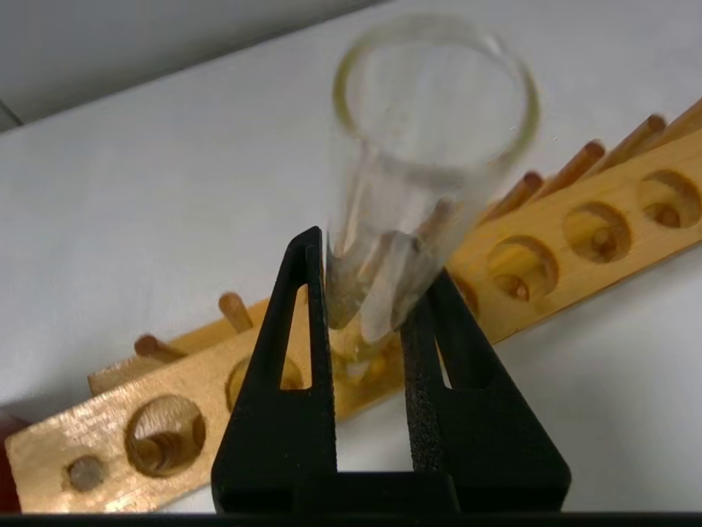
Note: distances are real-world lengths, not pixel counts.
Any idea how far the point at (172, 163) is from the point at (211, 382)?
16.2 cm.
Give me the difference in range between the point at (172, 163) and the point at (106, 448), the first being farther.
12.9 cm.
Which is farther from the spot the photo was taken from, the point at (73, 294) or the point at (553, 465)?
The point at (73, 294).
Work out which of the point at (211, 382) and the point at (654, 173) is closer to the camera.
The point at (211, 382).
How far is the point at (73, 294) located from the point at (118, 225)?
4.2 cm.
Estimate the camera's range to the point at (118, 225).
24.0 cm.
